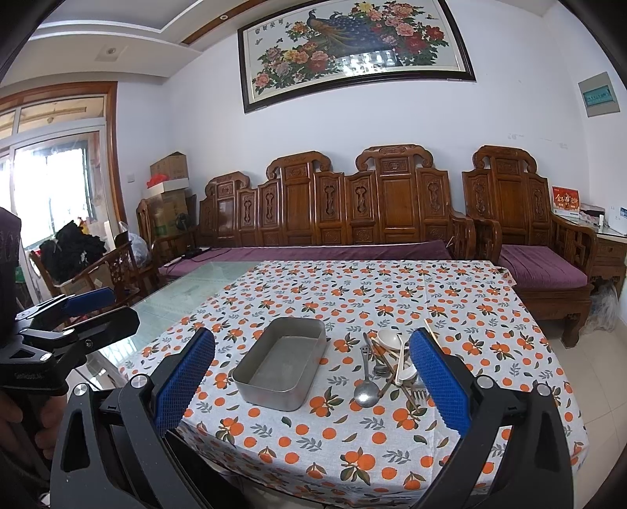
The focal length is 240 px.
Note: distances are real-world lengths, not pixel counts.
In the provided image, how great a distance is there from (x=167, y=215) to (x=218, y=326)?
1760mm

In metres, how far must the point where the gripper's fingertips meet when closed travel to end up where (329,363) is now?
0.353

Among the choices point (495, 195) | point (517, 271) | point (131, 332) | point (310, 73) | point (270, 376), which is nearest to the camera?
point (131, 332)

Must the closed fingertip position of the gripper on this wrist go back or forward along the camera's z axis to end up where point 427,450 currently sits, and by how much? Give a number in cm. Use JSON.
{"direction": "forward", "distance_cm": 9.8}

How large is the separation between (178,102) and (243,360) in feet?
9.127

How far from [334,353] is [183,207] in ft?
7.082

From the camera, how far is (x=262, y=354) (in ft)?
1.537

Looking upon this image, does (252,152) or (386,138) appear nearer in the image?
(386,138)

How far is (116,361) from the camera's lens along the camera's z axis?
0.459m

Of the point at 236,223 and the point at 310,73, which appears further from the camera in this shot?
the point at 236,223

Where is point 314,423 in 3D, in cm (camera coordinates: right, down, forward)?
(0.4, 24.5, 31.2)

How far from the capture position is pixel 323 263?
0.984 metres

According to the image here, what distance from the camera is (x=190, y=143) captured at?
2.011 metres

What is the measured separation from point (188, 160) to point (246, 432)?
2516mm

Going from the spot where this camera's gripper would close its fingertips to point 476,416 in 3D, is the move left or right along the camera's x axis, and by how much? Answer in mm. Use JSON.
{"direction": "right", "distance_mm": 50}

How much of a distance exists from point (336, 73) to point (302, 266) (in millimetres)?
1444

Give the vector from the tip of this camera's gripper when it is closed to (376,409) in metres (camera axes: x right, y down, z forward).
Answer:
(0.100, 0.192, 0.190)

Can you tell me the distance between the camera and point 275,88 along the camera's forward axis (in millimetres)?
1523

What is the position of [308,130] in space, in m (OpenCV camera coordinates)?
(-0.027, -0.988, 1.586)

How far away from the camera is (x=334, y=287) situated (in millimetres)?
758

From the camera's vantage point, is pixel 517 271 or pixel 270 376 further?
pixel 517 271

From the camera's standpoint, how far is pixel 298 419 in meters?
0.323

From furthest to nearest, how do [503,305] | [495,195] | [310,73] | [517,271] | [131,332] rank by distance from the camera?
[310,73] > [495,195] > [517,271] > [503,305] > [131,332]

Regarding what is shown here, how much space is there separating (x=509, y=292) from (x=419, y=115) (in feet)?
4.285

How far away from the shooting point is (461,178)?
51.27 inches

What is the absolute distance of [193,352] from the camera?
0.092 meters

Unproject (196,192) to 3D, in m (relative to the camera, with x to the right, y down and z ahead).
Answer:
(-1.175, -0.723, 2.171)
